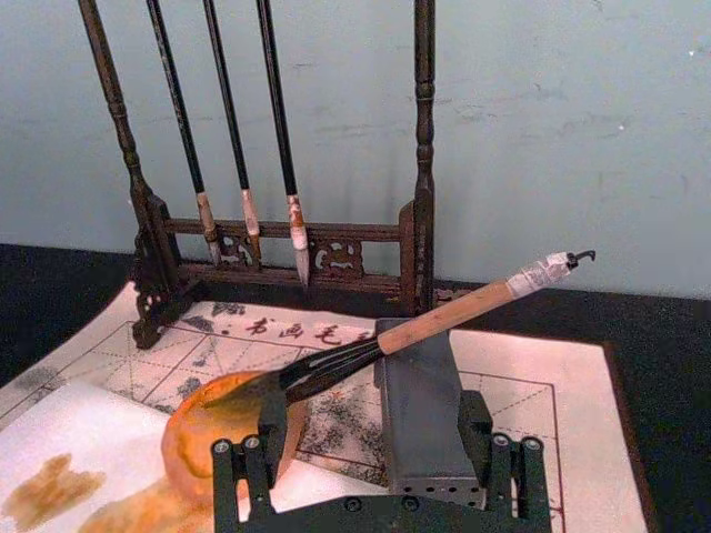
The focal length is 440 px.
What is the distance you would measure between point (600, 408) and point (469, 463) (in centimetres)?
15.2

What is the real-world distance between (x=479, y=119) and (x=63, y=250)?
609mm

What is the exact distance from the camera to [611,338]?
36.0cm

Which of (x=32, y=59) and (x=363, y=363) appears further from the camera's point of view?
(x=32, y=59)

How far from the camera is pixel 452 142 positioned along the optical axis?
40.6 centimetres

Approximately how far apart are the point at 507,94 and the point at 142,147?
1.347 ft

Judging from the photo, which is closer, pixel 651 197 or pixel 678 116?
pixel 678 116

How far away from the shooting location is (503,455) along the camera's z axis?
0.436 ft

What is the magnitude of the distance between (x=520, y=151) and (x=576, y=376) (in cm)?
19.8

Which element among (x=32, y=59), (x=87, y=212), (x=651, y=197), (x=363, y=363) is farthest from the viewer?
(x=87, y=212)

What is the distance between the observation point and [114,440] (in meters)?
0.308

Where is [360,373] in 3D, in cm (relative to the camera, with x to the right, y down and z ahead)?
(0.6, 8.5, 34.9)

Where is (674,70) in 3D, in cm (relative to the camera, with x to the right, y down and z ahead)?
(24.4, -14.9, 32.9)

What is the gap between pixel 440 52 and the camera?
37.3cm

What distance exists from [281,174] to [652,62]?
34.6cm

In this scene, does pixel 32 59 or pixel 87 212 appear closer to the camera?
pixel 32 59

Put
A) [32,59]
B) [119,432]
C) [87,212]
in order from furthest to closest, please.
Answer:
[87,212] → [32,59] → [119,432]

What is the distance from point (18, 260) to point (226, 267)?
17.59 inches

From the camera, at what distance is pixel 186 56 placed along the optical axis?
1.470 feet

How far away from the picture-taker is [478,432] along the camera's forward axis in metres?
0.146

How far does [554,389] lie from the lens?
0.315 metres

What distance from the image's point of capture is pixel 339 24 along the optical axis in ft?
1.273

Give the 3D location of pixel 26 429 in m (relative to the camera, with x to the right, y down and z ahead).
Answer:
(-0.243, 0.121, 0.322)
